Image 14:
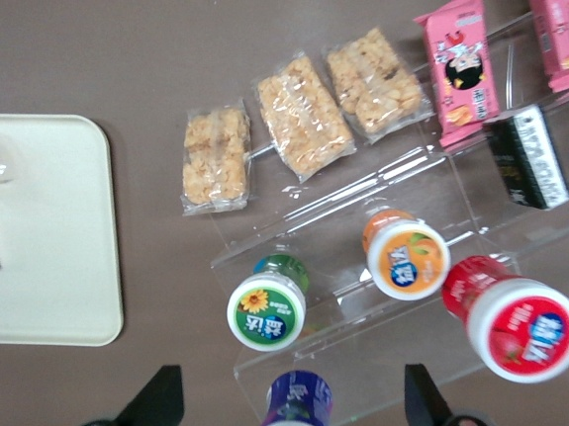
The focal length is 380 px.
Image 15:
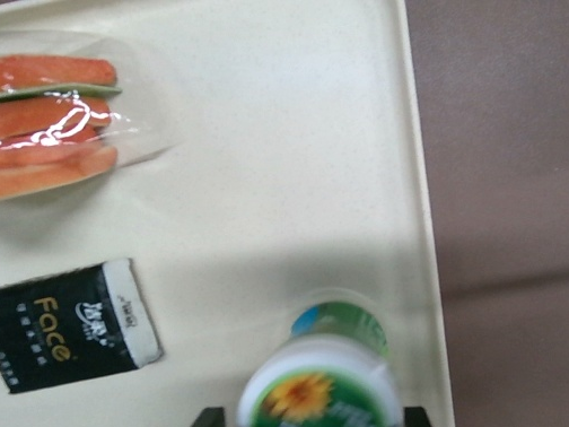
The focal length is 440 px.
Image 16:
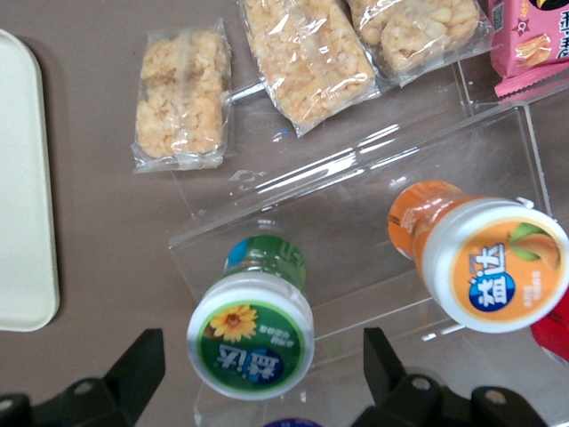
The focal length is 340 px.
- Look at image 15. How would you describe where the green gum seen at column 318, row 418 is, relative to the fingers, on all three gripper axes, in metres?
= 0.002 right / 0.010 up / 0.018 back
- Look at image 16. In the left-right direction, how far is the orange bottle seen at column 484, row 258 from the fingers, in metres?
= 0.087 right
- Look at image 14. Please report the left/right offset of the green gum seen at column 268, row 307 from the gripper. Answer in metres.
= 0.028 left
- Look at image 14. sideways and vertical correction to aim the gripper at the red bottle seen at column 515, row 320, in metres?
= 0.112 right / 0.004 up
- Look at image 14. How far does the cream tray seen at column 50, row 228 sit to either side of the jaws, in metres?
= 0.307 left
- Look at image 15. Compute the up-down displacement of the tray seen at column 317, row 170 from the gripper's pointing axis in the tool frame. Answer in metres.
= 0.094 up
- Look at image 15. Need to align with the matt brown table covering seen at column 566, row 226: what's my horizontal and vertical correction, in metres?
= 0.114 right / 0.068 up
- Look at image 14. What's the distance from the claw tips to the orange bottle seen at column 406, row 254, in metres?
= 0.130
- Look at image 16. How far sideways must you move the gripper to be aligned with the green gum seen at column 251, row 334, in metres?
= 0.005 left
